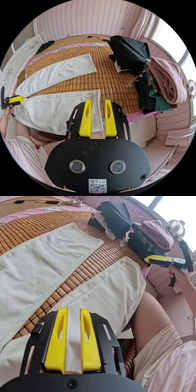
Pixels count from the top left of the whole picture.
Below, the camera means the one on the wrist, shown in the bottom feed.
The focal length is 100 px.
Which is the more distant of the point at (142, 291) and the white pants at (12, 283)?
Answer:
point at (142, 291)
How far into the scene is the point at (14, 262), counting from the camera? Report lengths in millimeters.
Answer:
270
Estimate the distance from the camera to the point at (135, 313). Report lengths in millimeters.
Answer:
456
